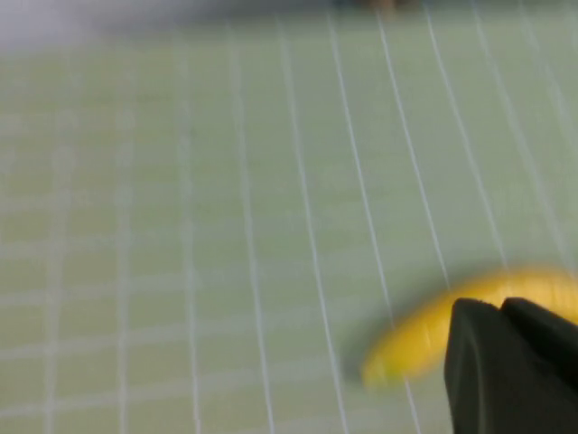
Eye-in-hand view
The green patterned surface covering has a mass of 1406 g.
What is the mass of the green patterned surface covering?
1406 g
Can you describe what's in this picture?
A blurry view of a green surface with a pale grid pattern, with a long yellow object at the right partly hidden behind a dark gripper part.
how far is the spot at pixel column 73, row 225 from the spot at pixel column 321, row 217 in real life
Around 20.5 cm
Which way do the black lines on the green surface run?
The lines are whitish, not black; they run both ways.
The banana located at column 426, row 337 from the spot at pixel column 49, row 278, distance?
Around 29.2 cm
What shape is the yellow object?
Long and rounded
